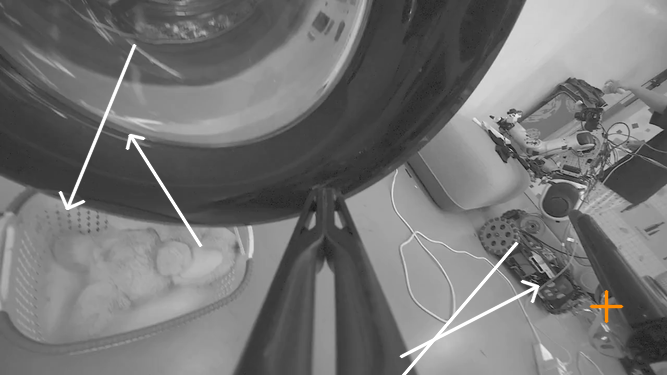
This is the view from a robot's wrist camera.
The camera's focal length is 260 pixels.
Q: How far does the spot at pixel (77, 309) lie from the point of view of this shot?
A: Looks like 331 millimetres.
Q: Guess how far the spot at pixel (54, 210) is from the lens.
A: The camera is 353 millimetres from the spot at pixel (54, 210).
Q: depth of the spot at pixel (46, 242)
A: 371 millimetres, roughly.
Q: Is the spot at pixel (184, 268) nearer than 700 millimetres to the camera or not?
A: yes
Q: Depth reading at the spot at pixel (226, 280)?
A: That's 436 millimetres.
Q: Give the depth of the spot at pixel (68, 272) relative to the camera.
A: Roughly 390 millimetres.
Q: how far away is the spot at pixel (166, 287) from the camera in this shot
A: It's 399 millimetres away.
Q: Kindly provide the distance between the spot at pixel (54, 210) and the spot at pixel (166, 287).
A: About 196 millimetres, straight-line.
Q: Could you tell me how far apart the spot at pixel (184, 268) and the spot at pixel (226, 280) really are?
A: Close to 73 millimetres.
